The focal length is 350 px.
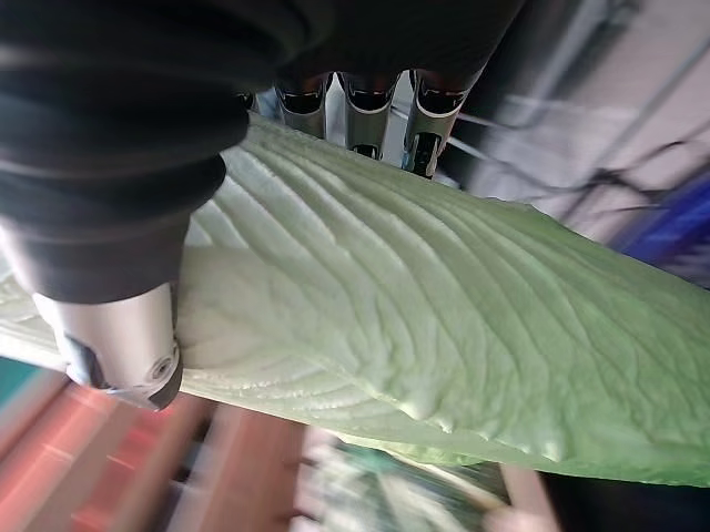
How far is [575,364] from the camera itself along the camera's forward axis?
0.318 feet

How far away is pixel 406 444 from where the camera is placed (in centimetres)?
12.2

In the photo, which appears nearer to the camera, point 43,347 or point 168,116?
point 168,116

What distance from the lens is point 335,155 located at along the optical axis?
9.9 cm

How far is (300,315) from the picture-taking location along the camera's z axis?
8.9 centimetres

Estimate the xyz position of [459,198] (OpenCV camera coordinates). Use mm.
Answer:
(36, -24, 102)

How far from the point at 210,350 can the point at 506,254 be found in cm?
8.3

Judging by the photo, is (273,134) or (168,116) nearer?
(168,116)

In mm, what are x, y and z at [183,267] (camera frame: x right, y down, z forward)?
(-38, -3, 86)

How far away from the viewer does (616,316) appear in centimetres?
9.9

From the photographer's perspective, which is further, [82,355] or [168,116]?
[82,355]

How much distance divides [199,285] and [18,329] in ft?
0.159

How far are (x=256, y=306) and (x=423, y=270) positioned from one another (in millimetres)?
43

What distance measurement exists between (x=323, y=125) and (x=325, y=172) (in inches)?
1.36

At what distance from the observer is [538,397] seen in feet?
0.320

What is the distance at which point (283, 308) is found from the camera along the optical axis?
88mm

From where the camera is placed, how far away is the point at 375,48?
0.069 meters
